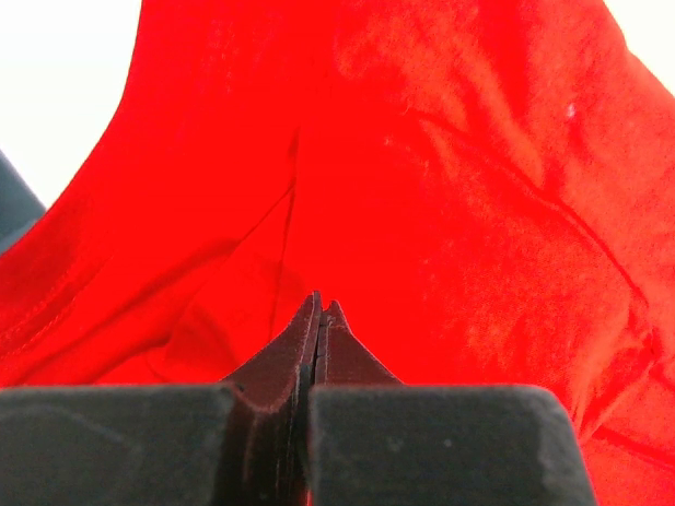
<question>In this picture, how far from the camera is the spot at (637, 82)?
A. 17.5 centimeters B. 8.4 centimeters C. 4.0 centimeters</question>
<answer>A</answer>
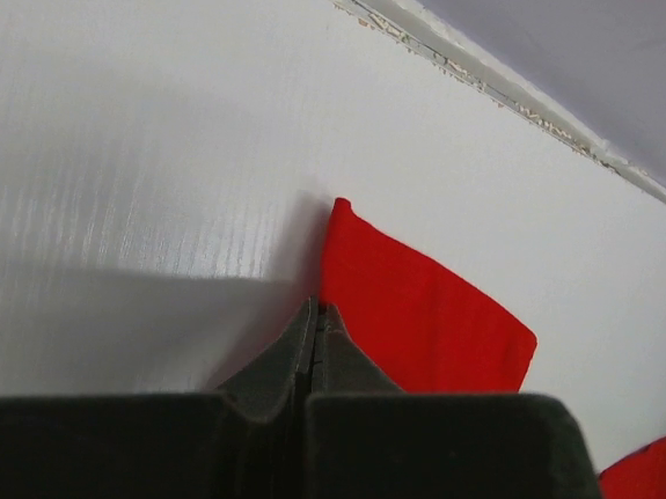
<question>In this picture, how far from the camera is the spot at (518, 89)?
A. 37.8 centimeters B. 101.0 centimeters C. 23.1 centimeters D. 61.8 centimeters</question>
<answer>C</answer>
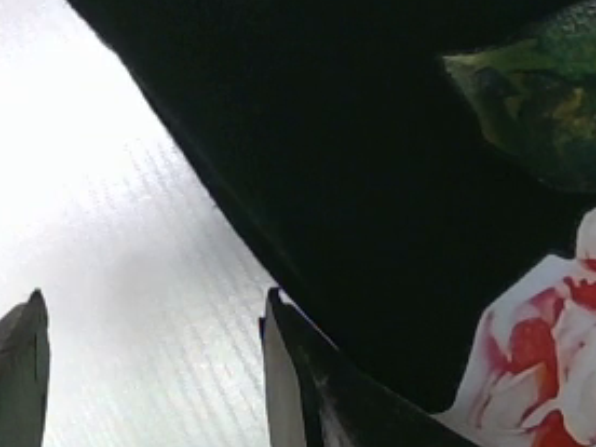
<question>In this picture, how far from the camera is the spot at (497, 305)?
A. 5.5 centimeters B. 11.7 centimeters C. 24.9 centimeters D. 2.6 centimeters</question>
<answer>B</answer>
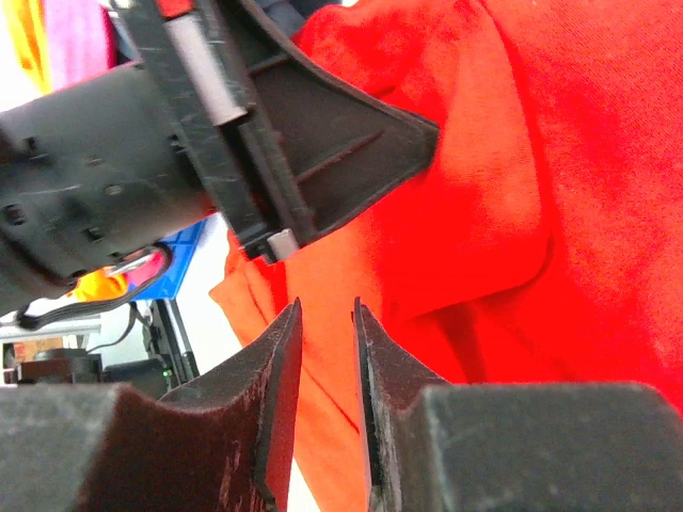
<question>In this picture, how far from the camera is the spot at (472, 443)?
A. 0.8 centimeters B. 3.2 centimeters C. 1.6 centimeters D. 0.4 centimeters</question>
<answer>B</answer>
